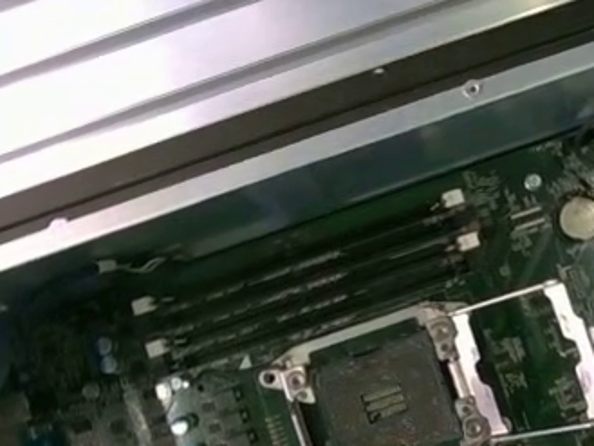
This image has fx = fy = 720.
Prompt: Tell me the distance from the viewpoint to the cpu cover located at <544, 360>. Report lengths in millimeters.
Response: 317

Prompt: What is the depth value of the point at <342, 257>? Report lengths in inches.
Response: 13.1

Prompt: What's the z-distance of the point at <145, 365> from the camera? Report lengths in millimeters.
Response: 341

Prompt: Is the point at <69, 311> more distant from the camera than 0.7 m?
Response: no

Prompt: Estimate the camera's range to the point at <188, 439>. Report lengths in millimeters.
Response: 334

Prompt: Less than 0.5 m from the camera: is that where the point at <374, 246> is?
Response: yes

